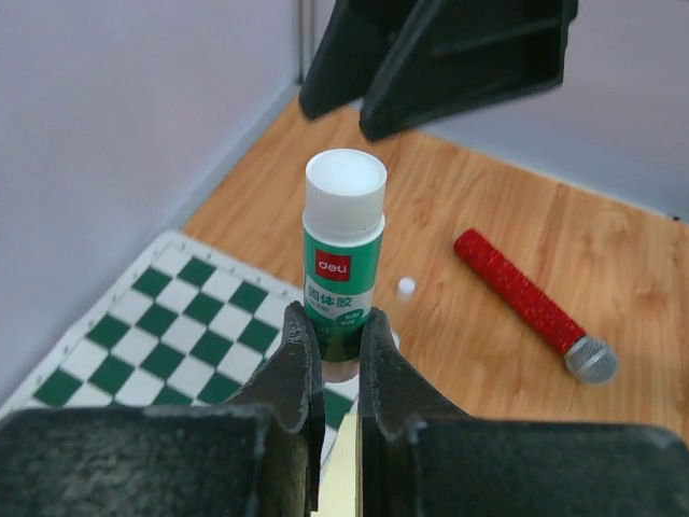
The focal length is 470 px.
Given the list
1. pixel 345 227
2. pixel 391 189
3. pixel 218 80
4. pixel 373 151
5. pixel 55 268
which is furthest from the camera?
pixel 373 151

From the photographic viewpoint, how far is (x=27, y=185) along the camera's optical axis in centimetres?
41.2

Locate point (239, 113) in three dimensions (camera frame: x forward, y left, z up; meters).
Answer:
(0.696, 0.156, 0.216)

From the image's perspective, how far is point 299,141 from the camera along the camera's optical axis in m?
0.721

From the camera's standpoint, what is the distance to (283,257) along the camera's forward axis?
0.591 meters

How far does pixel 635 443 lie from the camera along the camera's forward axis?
0.033 metres

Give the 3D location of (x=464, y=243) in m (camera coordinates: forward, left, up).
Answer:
(0.584, -0.151, 0.018)

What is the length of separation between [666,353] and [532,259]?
19.0 cm

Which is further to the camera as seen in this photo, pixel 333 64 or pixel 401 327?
pixel 401 327

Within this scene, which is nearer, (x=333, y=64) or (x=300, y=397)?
(x=300, y=397)

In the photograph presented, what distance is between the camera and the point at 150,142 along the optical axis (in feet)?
1.775

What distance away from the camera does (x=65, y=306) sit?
0.507 meters

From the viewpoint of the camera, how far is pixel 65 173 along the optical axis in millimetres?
445

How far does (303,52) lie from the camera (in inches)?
31.22

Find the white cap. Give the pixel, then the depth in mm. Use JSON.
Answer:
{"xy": [345, 189], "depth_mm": 96}

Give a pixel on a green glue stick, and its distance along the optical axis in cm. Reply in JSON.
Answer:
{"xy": [342, 260], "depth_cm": 10.7}

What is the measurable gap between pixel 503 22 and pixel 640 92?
59.9 centimetres

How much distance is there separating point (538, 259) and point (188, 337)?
45.4 centimetres

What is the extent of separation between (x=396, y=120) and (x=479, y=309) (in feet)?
1.444
